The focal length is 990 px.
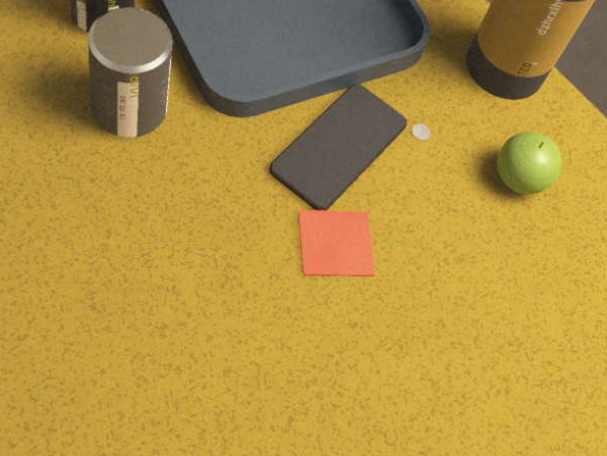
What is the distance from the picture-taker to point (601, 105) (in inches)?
61.06

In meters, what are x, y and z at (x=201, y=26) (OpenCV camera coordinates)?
(-0.107, -0.210, 1.022)

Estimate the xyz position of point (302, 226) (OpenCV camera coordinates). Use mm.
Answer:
(-1, -1, 928)

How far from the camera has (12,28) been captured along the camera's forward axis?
0.985 metres

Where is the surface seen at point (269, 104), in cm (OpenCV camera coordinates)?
(-3.4, -12.2, 97.6)

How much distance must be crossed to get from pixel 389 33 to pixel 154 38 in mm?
298

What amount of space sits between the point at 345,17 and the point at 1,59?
36.2 centimetres

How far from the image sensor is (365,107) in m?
1.000

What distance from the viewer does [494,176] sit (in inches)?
39.22

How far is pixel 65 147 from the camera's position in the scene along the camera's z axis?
929 millimetres

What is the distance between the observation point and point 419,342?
35.22 inches

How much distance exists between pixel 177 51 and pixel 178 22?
0.031m

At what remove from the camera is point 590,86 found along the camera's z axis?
1.549m

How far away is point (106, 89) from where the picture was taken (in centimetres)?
88.1

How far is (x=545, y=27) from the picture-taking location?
94.5 centimetres
